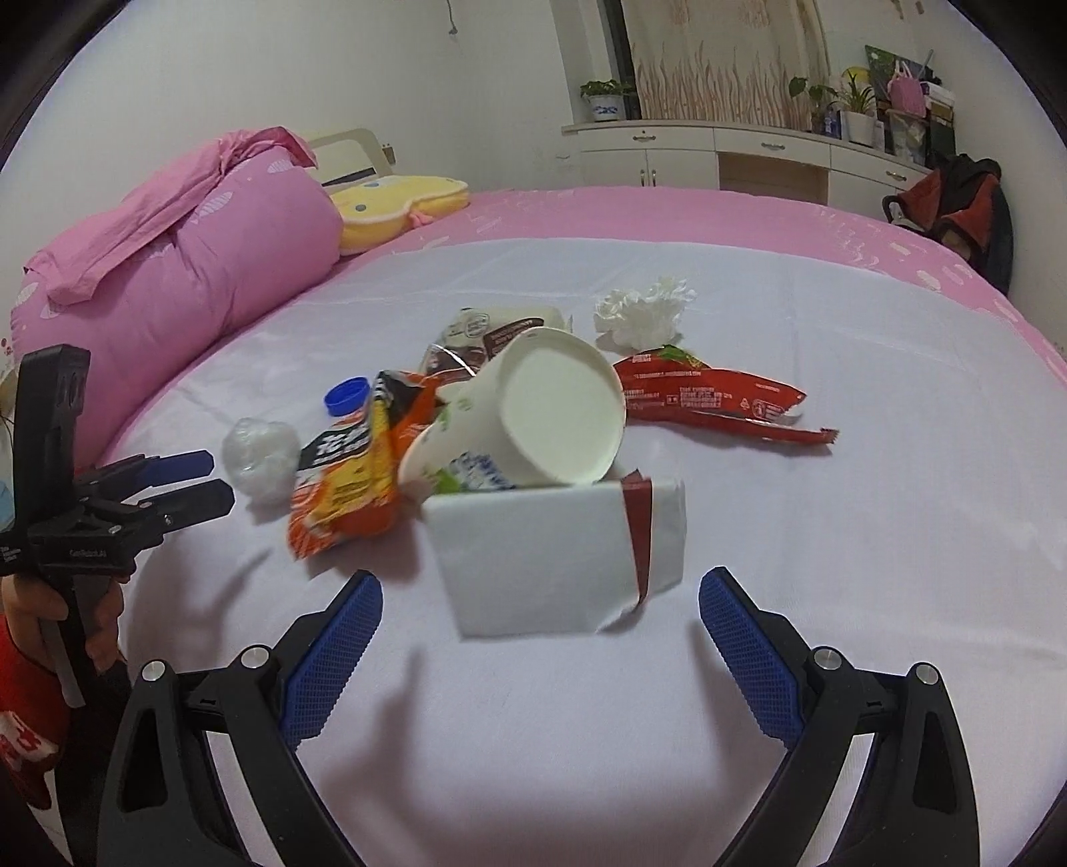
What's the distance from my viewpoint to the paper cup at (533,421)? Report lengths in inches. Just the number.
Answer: 5.2
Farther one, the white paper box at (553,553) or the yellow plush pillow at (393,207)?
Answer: yellow plush pillow
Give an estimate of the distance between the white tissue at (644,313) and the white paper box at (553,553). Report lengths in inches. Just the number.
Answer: 7.3
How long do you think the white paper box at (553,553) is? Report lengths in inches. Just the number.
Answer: 3.4
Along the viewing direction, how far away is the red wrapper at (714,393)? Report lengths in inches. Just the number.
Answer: 7.5
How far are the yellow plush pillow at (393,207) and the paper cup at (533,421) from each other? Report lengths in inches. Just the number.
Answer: 42.5
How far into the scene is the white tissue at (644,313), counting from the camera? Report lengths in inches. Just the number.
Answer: 9.9
